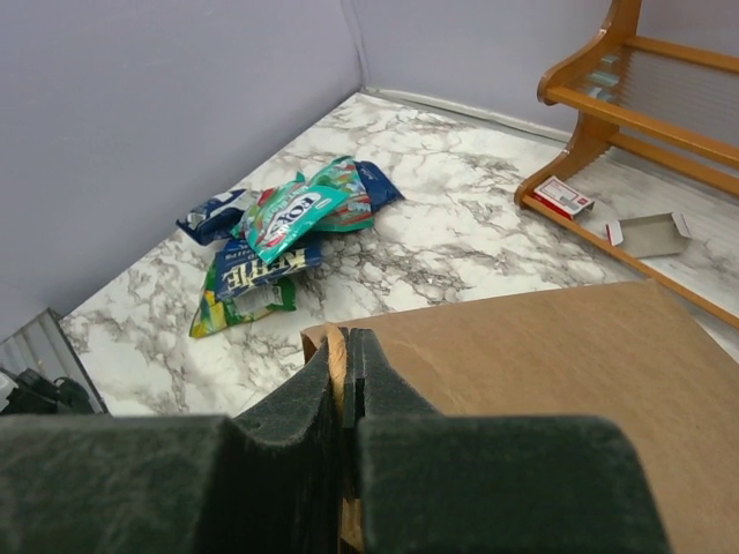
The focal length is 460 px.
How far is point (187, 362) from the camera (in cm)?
60.5
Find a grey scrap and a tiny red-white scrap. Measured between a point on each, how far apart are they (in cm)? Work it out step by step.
Grey scrap: at (647, 234), depth ≈ 52.7 cm
Tiny red-white scrap: at (564, 196), depth ≈ 58.0 cm
Gap across the image ≈ 9.3 cm
Depth gap = 58.0 − 52.7 = 5.3 cm
Total distance = √(gap across the image² + depth gap²) = √(9.3² + 5.3²) = 10.7 cm
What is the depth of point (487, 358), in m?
0.261
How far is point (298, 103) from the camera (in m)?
0.898
